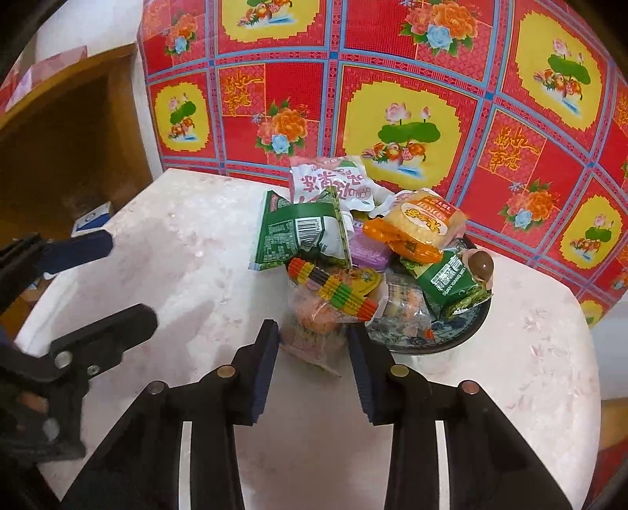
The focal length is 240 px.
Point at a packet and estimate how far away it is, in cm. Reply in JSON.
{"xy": [313, 227], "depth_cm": 14.0}
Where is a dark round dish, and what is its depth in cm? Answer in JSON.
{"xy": [450, 333], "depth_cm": 13.3}
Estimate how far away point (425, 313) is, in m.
0.134
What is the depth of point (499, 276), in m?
0.189
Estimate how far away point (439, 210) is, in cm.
14.4
